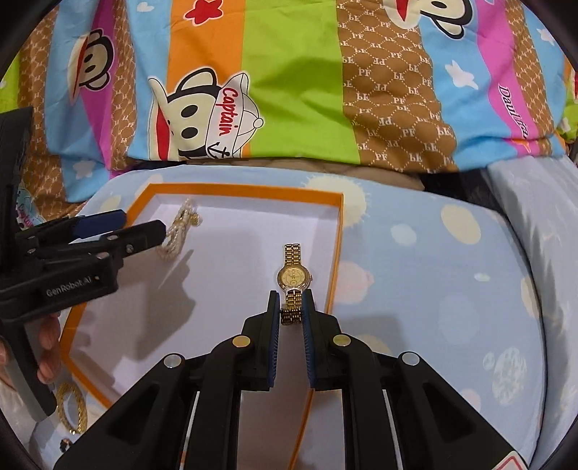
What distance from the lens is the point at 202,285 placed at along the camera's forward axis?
164mm

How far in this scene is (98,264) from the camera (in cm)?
7.7

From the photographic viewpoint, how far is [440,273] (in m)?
0.150

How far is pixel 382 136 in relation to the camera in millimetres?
256

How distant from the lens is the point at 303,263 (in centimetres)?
16.8

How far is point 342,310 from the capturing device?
0.144m

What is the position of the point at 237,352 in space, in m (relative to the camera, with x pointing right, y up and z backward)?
(-0.019, -0.038, -0.070)

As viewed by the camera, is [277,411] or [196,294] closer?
[277,411]

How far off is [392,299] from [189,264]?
0.164m

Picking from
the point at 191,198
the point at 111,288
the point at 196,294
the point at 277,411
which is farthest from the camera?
the point at 191,198

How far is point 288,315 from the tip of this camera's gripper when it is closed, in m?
0.015

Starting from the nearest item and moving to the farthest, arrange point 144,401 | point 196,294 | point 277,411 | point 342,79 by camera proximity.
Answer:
1. point 144,401
2. point 277,411
3. point 196,294
4. point 342,79

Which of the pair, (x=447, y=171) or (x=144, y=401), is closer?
(x=144, y=401)

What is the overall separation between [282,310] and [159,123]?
0.372m

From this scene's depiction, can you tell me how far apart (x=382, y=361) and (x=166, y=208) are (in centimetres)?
24.5

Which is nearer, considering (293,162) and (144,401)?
(144,401)

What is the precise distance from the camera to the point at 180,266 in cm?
17.6

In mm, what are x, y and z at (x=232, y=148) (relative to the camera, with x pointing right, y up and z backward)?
(-83, 137, -295)

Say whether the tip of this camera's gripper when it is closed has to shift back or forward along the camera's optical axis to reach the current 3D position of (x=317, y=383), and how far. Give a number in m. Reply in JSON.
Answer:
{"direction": "back", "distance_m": 0.064}

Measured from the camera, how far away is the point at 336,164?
288 mm

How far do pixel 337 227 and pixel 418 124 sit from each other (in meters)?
0.180

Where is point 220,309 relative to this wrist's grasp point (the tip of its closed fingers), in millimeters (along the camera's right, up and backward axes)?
(-52, -11, -22)

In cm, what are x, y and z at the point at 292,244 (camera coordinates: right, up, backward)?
(0.2, -0.1, -17.6)

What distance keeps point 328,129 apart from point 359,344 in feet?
0.948

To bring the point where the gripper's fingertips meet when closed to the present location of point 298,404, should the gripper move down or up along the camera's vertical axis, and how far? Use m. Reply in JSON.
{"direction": "down", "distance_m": 0.060}

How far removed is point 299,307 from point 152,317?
0.118 m

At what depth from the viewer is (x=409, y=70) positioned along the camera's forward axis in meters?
0.213
